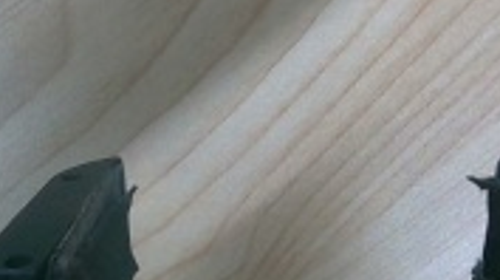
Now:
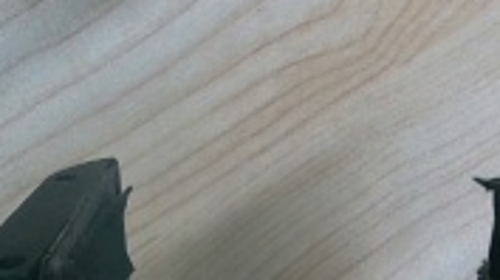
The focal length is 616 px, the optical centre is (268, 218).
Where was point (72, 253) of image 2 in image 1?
on the gripper
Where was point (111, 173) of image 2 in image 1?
on the gripper
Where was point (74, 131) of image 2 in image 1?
out of view
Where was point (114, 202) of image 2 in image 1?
on the gripper
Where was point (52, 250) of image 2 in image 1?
on the gripper
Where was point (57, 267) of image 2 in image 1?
on the gripper
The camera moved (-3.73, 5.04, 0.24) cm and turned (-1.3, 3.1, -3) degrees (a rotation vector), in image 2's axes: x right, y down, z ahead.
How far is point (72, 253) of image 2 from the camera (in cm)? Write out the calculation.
Match in image 1: it moves with the camera, so can't triangulate
Depth ~ 8.0 cm
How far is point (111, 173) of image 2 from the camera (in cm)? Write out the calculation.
Match in image 1: it moves with the camera, so can't triangulate
Depth ~ 10.1 cm
